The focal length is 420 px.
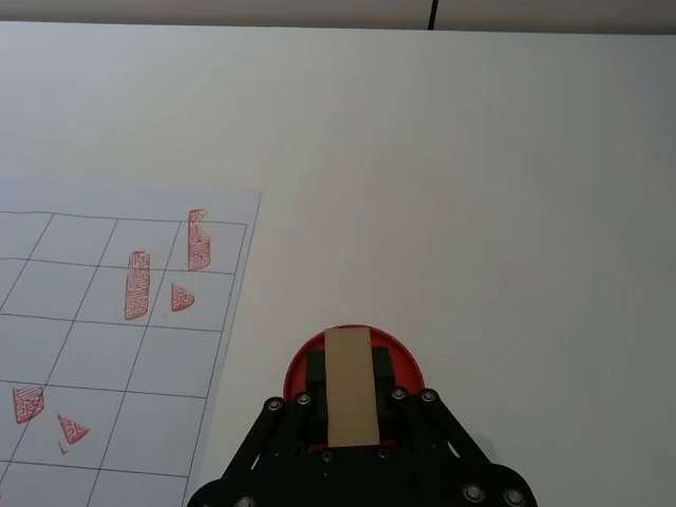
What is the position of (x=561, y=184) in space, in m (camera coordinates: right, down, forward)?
(0.148, -0.046, 0.270)

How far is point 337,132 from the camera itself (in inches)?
11.37

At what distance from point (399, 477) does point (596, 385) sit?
6.08 inches

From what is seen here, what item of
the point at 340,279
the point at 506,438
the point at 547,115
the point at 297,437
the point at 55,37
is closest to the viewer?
the point at 297,437

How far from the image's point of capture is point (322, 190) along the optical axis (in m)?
0.268

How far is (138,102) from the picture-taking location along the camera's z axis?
0.991ft

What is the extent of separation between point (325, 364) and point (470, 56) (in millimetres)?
274

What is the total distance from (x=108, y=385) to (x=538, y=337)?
22.6cm

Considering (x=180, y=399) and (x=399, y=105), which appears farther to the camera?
(x=399, y=105)

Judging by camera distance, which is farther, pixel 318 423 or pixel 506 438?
pixel 506 438

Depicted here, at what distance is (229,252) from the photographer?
246 millimetres

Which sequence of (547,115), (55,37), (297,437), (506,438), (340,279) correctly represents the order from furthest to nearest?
(55,37), (547,115), (340,279), (506,438), (297,437)

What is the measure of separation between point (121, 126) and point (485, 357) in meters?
0.281

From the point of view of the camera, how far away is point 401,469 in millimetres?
113

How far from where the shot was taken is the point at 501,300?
234 mm

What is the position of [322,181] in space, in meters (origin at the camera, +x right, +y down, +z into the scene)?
(-0.008, -0.047, 0.271)

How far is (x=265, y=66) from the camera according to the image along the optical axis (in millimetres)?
319

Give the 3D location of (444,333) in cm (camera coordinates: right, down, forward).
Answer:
(5.9, 4.3, 22.5)

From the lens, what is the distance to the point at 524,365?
0.216 metres

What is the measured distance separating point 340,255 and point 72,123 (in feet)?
0.710

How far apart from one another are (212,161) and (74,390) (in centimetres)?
15.7

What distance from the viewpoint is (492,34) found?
0.333 m

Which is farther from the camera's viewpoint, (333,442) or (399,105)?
(399,105)
